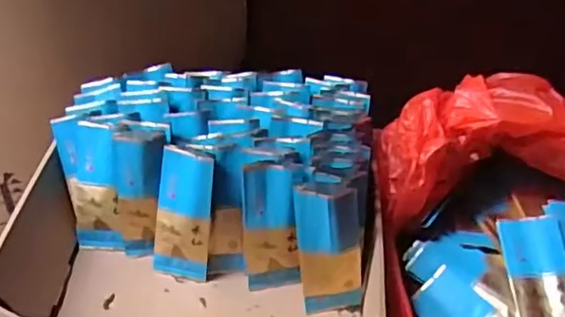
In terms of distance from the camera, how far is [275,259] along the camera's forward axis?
569 millimetres

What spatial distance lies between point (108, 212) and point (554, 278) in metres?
0.428

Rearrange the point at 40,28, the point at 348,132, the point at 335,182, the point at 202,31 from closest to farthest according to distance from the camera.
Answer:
the point at 335,182 → the point at 348,132 → the point at 40,28 → the point at 202,31

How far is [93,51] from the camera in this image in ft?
2.609

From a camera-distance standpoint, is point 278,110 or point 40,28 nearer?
point 278,110

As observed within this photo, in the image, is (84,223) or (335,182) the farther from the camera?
(84,223)

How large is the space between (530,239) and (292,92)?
0.911ft

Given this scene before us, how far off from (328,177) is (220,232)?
13.0cm

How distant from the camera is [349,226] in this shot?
1.717ft

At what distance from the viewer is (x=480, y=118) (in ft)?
1.887

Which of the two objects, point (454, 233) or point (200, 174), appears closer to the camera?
point (200, 174)

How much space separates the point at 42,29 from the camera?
74.6cm

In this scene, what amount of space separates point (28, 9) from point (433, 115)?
48.4 cm

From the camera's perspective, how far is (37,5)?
0.729 meters

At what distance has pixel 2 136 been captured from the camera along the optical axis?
2.539ft

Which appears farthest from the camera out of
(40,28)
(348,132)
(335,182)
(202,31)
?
(202,31)

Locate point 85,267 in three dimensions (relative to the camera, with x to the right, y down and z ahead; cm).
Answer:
(-19.4, 10.7, 59.4)

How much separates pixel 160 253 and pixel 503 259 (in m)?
0.331

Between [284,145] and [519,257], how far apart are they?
0.246m

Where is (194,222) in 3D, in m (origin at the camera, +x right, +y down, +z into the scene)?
(-0.083, 0.060, 0.566)

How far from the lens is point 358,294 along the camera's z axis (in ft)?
1.882

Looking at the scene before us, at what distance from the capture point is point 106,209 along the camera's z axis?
0.603 metres

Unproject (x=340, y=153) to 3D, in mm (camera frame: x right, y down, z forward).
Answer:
(53, -5, 563)
